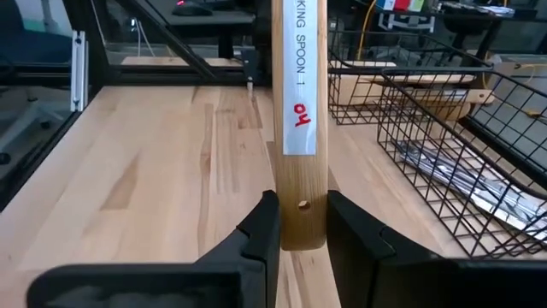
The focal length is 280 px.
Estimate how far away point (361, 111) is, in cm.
57.6
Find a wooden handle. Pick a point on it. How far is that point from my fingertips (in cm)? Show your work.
Where the fingertips would meet: pixel (305, 201), depth ≈ 10.9 cm
Wooden handle: pixel (301, 169), depth ≈ 9.9 cm
Ahead = object depth - fingertip depth = 9.9 - 10.9 = -1.0 cm
Right of the fingertips ≈ -0.2 cm
Down from the fingertips ≈ -1.3 cm
Straight-line distance = sqrt(ahead^2 + right^2 + down^2) = sqrt((-1.0)^2 + (-0.2)^2 + (-1.3)^2) = 1.7 cm
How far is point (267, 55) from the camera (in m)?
0.62
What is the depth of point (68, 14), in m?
0.49
